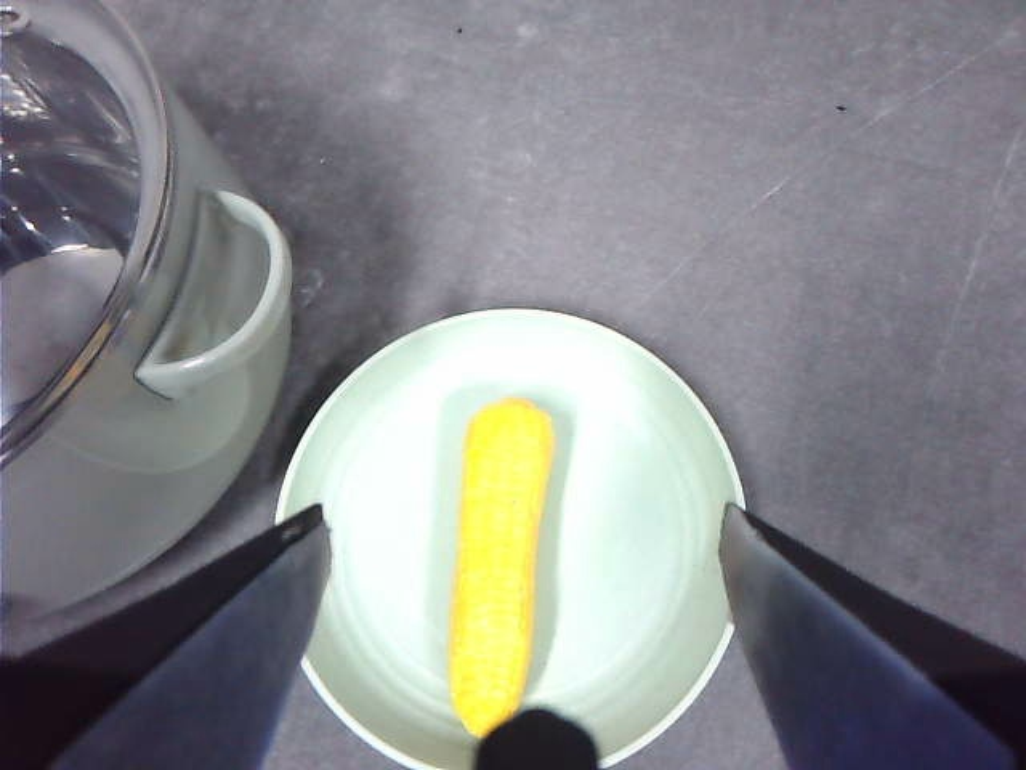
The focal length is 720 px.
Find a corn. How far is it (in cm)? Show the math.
Pixel: (507, 449)
Edges: (476, 735), (514, 399)
Span in the image = √((514 − 476)² + (735 − 399)²) = 338 px
Physical span ≈ 13.5 cm
Distance = focal length × physical span ÷ span in the image = 720 × 13.5 ÷ 338 = 28.8 cm
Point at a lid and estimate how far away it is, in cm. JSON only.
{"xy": [84, 137], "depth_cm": 32.7}
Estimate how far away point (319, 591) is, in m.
0.124
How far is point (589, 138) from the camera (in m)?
0.413
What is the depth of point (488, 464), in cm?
30.4
